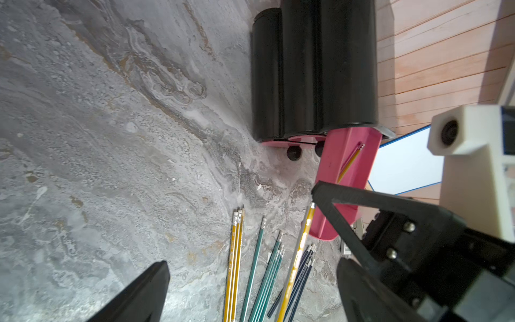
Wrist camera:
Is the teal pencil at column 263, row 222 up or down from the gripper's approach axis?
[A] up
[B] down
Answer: B
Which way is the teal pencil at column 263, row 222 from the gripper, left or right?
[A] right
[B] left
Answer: A
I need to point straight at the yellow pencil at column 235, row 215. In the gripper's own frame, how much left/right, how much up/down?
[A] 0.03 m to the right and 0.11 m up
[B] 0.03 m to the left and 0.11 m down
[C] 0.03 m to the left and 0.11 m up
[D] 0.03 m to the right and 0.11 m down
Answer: B
